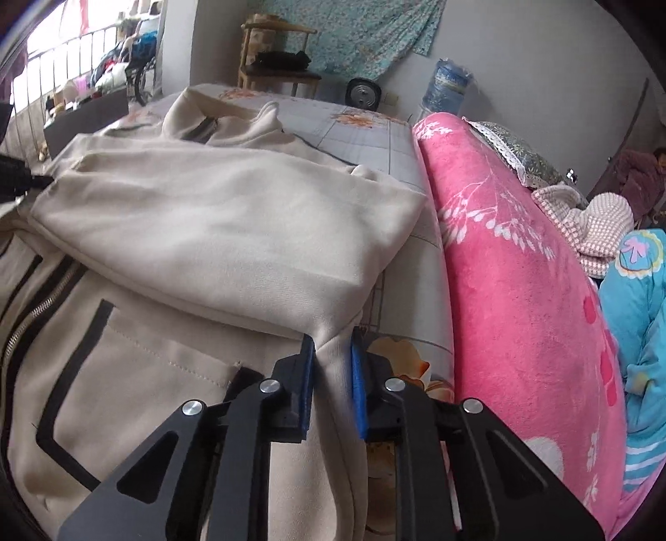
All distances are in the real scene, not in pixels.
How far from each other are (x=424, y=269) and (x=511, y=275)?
92mm

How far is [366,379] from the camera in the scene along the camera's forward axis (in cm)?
8.2

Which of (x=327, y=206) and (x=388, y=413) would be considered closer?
(x=388, y=413)

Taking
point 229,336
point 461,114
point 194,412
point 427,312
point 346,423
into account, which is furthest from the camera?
point 461,114

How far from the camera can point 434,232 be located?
0.23 meters

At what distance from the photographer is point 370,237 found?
171mm

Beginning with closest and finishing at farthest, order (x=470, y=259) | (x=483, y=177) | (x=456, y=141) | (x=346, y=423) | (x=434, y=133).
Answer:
1. (x=346, y=423)
2. (x=470, y=259)
3. (x=483, y=177)
4. (x=456, y=141)
5. (x=434, y=133)

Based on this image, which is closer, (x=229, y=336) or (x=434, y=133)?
(x=229, y=336)

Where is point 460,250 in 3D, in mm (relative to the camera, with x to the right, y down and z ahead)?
(133, -26, 238)

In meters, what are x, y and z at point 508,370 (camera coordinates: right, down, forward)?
(0.123, 0.065, 0.137)

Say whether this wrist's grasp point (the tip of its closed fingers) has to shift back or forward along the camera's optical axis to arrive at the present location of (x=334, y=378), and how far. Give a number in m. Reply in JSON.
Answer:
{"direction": "back", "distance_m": 0.023}

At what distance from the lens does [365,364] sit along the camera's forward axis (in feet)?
0.30

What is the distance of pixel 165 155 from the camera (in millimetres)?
214

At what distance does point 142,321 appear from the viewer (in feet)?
0.42

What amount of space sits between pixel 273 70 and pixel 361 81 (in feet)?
2.14

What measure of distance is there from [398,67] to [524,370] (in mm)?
1952

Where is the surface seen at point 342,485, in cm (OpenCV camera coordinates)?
(0.6, 9.4, 8.7)

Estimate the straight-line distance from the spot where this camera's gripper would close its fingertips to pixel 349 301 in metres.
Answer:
0.03

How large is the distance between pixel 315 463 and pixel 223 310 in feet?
0.31

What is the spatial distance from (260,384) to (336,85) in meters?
1.94

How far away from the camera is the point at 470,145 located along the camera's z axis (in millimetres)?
400

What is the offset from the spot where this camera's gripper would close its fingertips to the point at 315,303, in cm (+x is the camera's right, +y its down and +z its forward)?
(-0.9, -2.3, 0.0)

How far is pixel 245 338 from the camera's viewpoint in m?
0.14

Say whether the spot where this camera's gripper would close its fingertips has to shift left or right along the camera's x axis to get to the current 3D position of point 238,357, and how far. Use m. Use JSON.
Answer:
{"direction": "left", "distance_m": 0.052}

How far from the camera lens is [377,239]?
0.18 m

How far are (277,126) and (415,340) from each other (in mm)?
279

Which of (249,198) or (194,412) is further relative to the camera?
(249,198)
